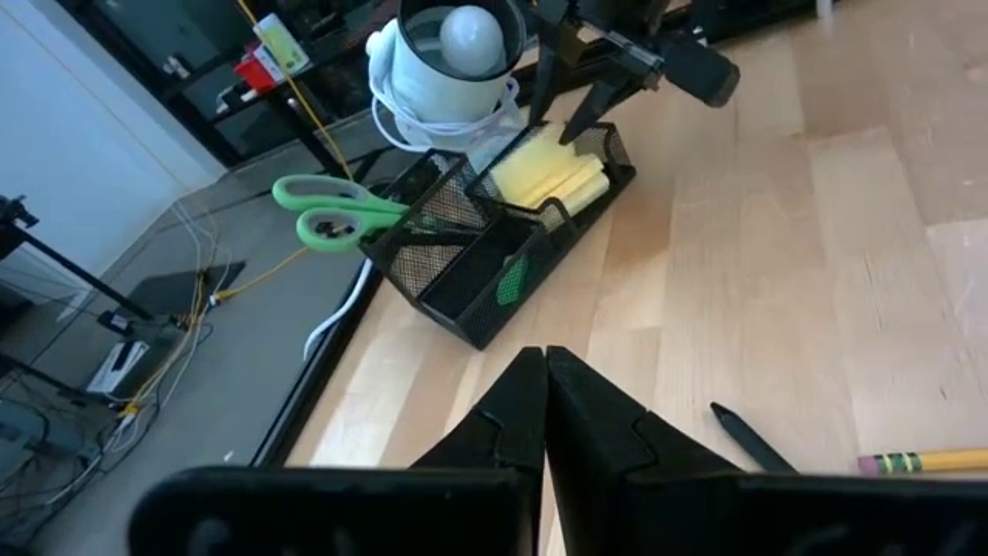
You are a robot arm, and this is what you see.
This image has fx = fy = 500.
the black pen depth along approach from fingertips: 0.108 m.
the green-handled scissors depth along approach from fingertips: 0.267 m.
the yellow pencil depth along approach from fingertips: 0.073 m.
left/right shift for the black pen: 0.109 m to the right.
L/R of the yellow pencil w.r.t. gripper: Right.
